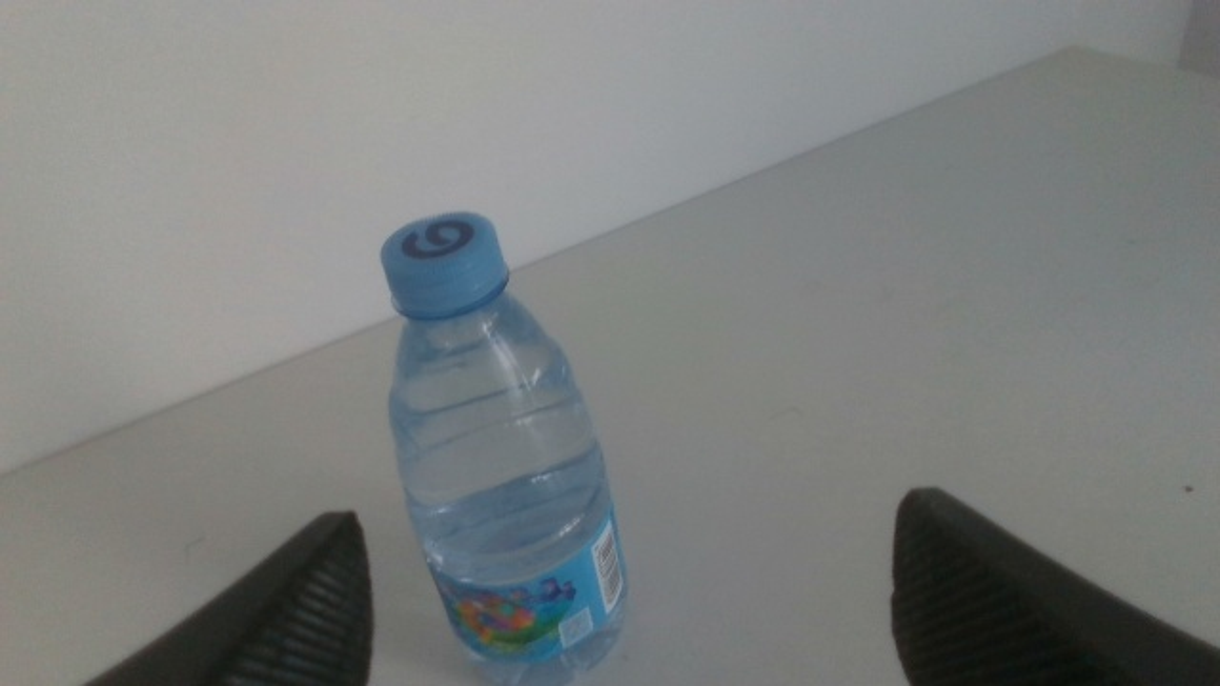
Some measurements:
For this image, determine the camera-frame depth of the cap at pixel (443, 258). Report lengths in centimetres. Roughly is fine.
23 cm
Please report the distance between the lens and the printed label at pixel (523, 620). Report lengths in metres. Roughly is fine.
0.28 m
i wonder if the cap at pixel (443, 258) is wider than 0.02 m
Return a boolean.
True
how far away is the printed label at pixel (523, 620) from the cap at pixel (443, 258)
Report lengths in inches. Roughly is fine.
5 in
